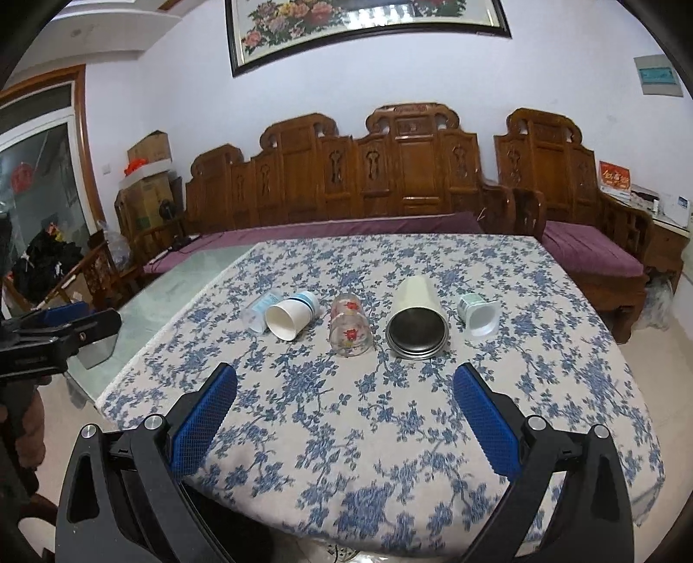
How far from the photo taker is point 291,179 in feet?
5.04

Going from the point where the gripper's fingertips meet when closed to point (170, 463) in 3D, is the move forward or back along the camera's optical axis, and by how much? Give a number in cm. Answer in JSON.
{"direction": "back", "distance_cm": 7.4}

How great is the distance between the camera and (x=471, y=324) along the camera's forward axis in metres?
0.38

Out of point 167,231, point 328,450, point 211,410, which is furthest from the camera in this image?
point 167,231

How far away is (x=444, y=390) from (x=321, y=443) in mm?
173

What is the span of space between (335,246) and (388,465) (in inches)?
26.42

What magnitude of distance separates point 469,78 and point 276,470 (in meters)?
1.76

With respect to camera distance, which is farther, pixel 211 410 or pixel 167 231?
pixel 167 231

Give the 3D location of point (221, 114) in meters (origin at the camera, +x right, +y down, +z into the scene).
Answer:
(-0.891, -1.286, 1.472)

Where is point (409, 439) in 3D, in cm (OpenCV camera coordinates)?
(7.6, 17.2, 27.2)

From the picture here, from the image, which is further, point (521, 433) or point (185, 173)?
point (185, 173)

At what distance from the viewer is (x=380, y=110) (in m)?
1.24

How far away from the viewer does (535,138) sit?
3.324 ft

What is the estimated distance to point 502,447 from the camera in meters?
0.07

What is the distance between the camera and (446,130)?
3.875 feet

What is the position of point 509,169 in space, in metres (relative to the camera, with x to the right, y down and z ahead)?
(0.905, -0.675, 1.148)

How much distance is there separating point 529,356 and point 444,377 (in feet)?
0.48

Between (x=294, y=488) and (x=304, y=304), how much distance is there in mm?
309

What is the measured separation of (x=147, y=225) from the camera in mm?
1588

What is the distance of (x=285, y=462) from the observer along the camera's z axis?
263mm

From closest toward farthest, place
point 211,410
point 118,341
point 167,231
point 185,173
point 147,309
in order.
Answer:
point 211,410 < point 118,341 < point 147,309 < point 167,231 < point 185,173

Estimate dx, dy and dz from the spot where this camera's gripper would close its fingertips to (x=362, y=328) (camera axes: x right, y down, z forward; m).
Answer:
(0.026, 0.019, 0.268)

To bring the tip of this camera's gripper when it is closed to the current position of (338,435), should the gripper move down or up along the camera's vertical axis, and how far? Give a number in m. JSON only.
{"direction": "down", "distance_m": 0.137}

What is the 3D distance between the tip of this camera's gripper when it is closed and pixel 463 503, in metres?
0.22

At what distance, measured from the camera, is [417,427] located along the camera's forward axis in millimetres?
283

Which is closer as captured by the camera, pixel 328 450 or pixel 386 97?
pixel 328 450

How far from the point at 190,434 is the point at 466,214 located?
4.763 ft
